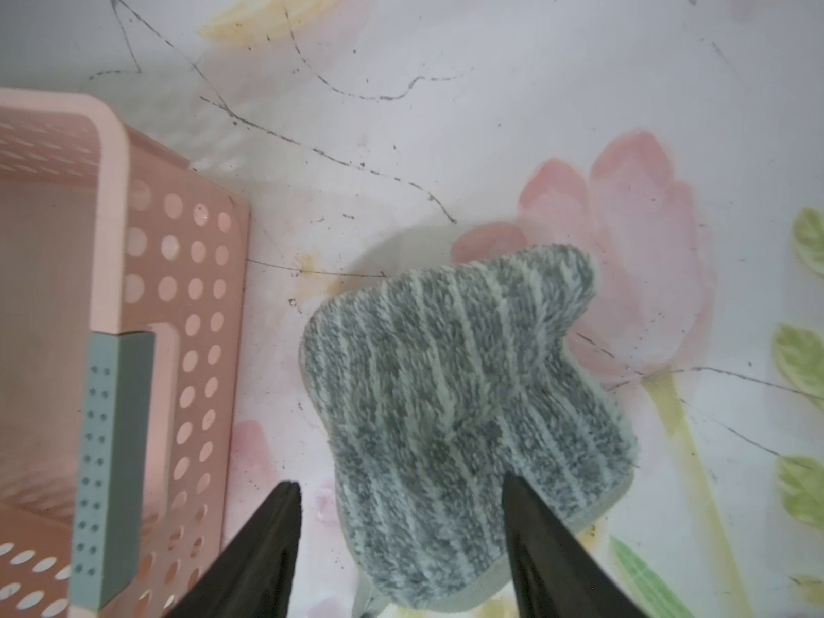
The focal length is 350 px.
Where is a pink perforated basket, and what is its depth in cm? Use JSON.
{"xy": [70, 235], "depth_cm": 20.4}
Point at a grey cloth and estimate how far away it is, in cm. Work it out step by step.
Pixel: (455, 395)
Opposite edges: (438, 268), (506, 582)
Size in pixels = √((506 − 438)² + (582 − 268)²) = 321 px
Real size ≈ 11.3 cm
Depth = focal length × real size ÷ size in pixels = 350 × 11.3 ÷ 321 = 12.3 cm
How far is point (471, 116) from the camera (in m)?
0.162
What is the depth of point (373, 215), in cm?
17.1
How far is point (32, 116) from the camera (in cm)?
11.4
